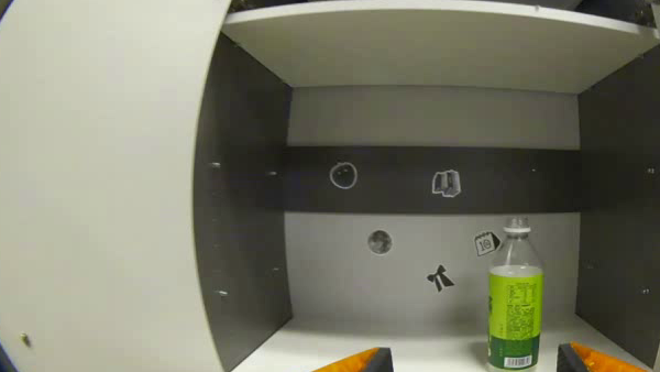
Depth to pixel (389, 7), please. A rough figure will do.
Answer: 30cm
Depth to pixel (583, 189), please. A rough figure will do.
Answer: 44cm
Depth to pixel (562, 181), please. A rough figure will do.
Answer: 46cm
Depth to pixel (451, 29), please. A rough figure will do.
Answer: 33cm
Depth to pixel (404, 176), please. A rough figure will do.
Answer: 54cm
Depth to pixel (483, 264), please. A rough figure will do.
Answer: 49cm
